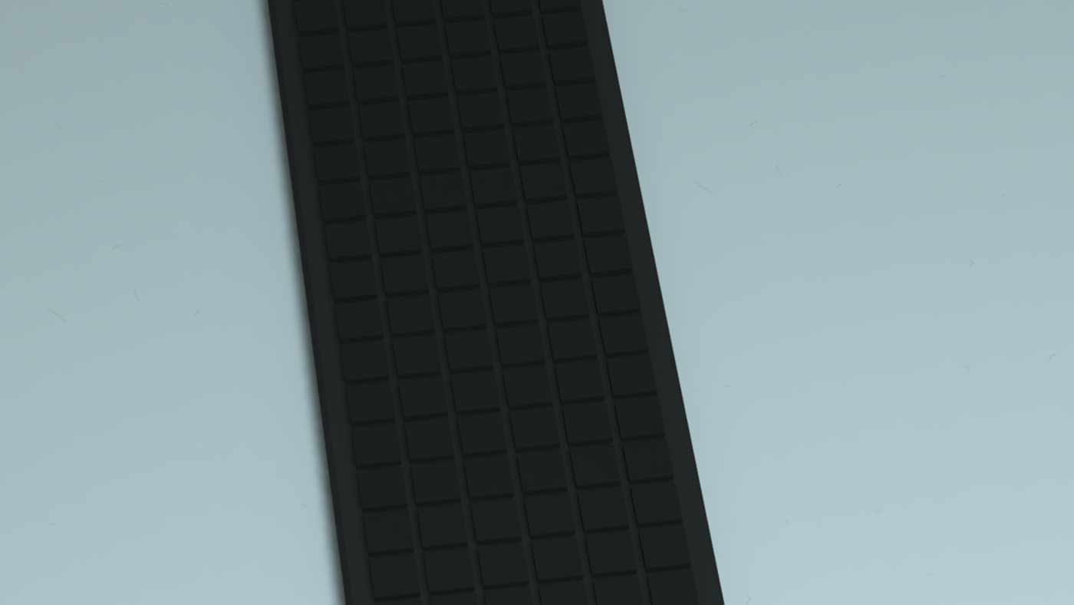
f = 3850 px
distance from camera to the point at (610, 391): 139 centimeters.
distance between the point at (381, 550) and the point at (103, 472): 11 centimeters.
the point at (723, 564) camera depth: 136 centimeters.
viewer distance to the point at (1018, 93): 150 centimeters.
